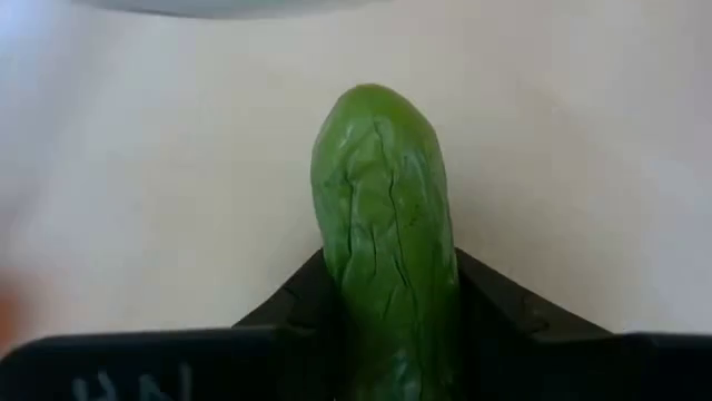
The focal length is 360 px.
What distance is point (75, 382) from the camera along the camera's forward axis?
0.04 metres

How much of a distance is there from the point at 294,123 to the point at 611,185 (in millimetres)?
103

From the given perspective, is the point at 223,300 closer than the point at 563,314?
No

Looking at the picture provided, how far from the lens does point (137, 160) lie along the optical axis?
0.388ft

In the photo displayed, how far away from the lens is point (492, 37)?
0.390ft

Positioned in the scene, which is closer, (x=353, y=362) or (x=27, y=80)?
(x=353, y=362)

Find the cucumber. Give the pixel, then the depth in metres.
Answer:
[383,233], 0.077 metres

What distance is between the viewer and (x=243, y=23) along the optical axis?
0.12 m

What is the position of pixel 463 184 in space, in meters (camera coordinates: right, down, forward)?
(0.033, -0.006, 0.114)

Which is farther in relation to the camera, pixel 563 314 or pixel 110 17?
pixel 110 17

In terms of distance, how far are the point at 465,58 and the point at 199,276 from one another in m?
0.11

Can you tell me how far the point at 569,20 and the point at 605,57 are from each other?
0.056ft

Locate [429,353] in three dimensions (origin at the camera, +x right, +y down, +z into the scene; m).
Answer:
(0.015, 0.032, 0.077)

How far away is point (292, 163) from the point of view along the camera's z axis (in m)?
0.12

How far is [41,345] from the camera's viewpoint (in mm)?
35

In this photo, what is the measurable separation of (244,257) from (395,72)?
0.08 m

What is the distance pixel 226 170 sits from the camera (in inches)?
4.60

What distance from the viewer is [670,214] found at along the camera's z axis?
0.11 meters
